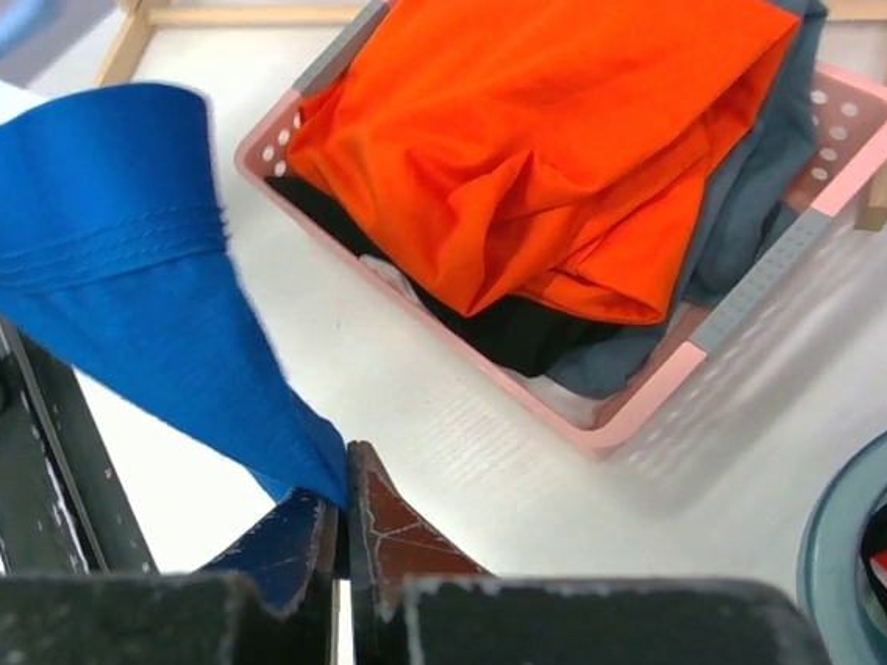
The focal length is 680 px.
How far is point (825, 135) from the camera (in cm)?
32.6
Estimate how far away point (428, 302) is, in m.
0.350
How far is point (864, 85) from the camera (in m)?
0.301
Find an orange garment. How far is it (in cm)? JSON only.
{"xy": [522, 128], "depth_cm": 33.7}
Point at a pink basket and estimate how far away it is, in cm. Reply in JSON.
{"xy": [862, 110], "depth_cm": 30.5}
